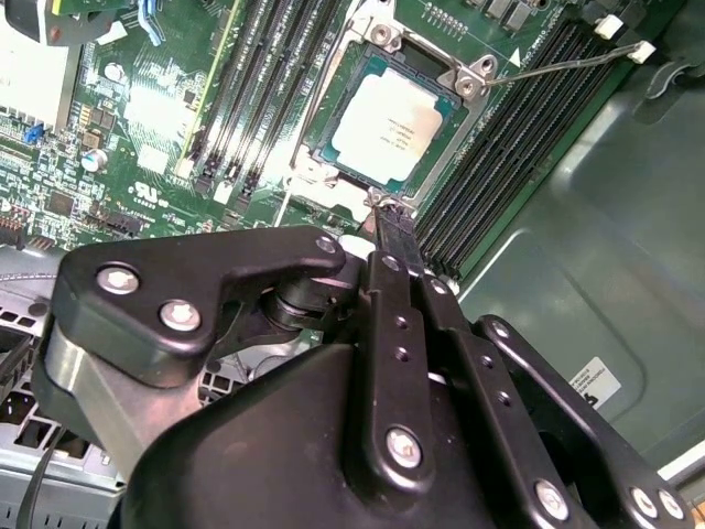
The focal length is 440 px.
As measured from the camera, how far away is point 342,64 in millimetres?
197

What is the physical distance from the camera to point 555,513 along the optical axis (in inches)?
2.50

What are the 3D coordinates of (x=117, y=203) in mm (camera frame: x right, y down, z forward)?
(-123, -31, 228)

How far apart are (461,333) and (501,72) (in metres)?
0.152

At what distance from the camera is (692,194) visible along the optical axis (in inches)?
6.35

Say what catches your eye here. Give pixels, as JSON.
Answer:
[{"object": "thin wire locking lever", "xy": [564, 65]}]

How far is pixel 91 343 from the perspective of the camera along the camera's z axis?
0.067m

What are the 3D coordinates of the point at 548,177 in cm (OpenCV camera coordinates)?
(10.5, -4.5, 23.3)

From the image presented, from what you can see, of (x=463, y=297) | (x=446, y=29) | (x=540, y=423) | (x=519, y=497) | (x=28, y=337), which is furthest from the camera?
(x=463, y=297)

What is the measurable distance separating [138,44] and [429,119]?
0.134m

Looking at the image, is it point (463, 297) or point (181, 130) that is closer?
point (181, 130)

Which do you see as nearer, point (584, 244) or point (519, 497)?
point (519, 497)

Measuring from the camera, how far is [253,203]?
0.764 ft

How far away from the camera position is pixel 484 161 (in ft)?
0.737

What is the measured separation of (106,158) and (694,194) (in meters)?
0.257

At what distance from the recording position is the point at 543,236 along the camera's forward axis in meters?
0.222

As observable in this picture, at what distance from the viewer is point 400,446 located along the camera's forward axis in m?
0.063

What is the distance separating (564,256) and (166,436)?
194 mm
